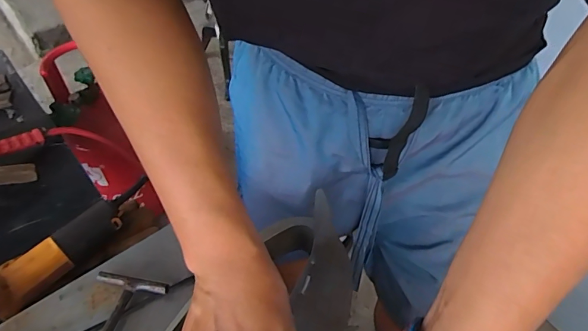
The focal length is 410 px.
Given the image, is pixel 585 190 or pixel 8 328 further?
pixel 8 328

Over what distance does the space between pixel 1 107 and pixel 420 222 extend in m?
0.866

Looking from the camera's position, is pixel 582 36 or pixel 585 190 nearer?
pixel 585 190

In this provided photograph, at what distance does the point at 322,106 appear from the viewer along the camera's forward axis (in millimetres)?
459

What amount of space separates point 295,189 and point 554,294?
1.138 feet

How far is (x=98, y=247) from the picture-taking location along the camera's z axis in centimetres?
61.6

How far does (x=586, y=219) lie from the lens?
9.24 inches

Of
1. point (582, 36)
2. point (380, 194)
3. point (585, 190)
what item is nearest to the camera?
point (585, 190)

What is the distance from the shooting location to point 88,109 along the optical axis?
1092 mm

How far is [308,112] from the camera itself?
0.467 metres

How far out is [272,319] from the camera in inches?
11.36

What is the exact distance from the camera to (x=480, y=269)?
259mm

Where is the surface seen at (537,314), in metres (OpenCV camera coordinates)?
(0.140, 0.086, 0.248)

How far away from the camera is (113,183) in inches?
45.23

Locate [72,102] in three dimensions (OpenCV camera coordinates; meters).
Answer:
(-0.553, -0.157, 1.007)

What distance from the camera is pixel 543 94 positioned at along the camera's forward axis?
0.868ft

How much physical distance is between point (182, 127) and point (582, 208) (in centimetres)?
25.2

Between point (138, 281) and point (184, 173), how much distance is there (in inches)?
7.09

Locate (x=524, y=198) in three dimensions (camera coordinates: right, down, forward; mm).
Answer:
(136, 19, 252)

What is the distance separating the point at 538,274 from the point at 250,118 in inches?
14.38

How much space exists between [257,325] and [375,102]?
10.48 inches

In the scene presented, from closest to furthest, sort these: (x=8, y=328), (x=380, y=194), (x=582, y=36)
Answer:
(x=582, y=36) < (x=8, y=328) < (x=380, y=194)

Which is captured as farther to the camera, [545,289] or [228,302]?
[228,302]
